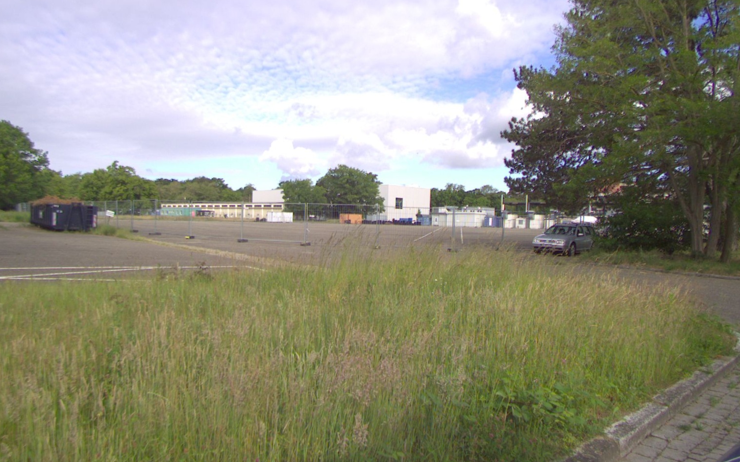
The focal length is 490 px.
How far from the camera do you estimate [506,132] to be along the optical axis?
28.0m

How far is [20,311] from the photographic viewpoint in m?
4.52

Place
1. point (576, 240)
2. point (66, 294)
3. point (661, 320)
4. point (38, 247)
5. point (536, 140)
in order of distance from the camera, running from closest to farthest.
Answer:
point (66, 294)
point (661, 320)
point (38, 247)
point (576, 240)
point (536, 140)

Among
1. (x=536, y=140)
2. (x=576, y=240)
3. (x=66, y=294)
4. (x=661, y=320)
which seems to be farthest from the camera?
(x=536, y=140)

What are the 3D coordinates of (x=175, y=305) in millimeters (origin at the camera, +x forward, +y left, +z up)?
(4928, 2036, -746)

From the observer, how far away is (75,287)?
6144mm

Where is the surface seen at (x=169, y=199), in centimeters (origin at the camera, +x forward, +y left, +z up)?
(2662, 1131, 168)

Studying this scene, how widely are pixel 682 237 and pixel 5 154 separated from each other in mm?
74239

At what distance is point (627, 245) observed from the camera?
20.3 m

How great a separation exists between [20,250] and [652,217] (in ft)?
70.2

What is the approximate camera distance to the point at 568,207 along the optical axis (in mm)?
27483

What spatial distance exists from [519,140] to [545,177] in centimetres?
464

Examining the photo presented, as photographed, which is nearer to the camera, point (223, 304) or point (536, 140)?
point (223, 304)

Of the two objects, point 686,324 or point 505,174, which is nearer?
point 686,324

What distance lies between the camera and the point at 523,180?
2742 centimetres

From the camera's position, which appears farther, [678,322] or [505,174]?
[505,174]

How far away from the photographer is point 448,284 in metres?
6.60

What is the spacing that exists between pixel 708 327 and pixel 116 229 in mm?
29296

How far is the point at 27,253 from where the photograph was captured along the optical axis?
40.6ft

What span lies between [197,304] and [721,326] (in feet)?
24.7

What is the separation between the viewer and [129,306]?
4.66 metres

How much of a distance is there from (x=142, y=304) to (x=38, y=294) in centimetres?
156

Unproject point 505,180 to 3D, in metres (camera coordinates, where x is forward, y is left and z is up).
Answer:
(28.07, -7.57, 2.71)
